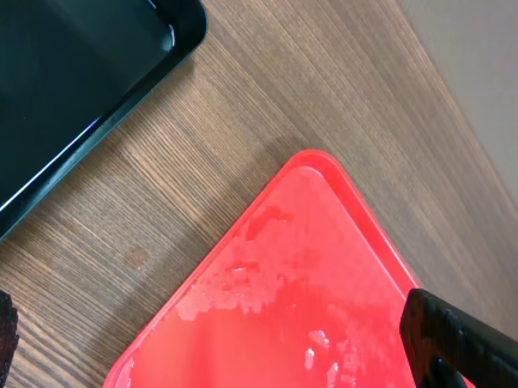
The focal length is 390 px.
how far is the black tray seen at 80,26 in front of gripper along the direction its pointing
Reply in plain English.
I'd say 223 mm.

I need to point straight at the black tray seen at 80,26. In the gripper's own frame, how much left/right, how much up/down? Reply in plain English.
The sideways and vertical offset from the gripper's axis to the black tray seen at 80,26 is 90 mm to the left and 45 mm up.

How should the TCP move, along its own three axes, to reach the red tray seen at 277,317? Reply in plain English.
Move the gripper 62 mm to the right, 194 mm down and 183 mm forward.

